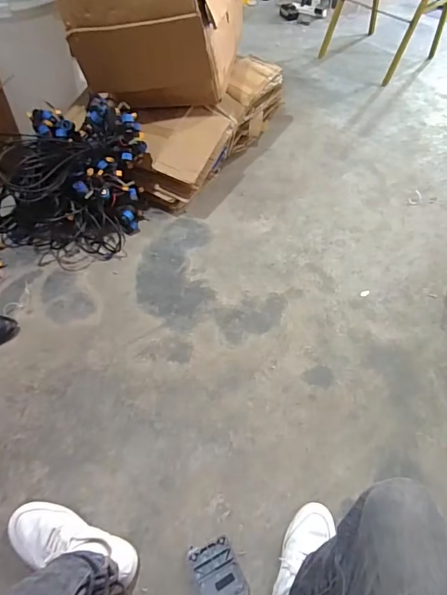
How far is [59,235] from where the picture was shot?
131.5cm

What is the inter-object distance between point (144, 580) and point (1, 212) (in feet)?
3.55

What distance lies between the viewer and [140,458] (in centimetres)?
97.8

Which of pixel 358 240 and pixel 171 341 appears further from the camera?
pixel 358 240

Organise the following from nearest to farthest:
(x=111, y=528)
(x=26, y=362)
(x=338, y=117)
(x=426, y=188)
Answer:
(x=111, y=528) → (x=26, y=362) → (x=426, y=188) → (x=338, y=117)

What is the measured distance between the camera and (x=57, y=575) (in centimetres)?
69.9

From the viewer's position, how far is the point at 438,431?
3.329ft

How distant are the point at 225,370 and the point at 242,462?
0.727 ft

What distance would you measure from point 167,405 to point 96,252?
52.9cm

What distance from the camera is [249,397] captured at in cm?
105.2

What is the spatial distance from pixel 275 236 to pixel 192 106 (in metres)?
0.49

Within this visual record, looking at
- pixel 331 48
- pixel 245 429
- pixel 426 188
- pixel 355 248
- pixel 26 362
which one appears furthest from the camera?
pixel 331 48

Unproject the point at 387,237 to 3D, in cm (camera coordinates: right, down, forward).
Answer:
(55.2, -20.3, 138.6)

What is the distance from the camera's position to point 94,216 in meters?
1.31

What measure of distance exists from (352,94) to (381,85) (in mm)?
160

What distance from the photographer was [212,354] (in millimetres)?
1115

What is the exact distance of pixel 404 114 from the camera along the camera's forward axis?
1764mm

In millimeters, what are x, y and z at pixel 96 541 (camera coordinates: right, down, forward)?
(-221, 430, 801)

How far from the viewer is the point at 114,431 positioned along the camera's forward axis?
1027 millimetres

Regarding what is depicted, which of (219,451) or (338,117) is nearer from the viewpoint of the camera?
(219,451)

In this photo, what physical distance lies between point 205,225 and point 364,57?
136.9cm

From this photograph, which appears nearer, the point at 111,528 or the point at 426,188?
the point at 111,528

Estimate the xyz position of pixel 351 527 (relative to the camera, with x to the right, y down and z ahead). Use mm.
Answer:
(162, 288, 539)
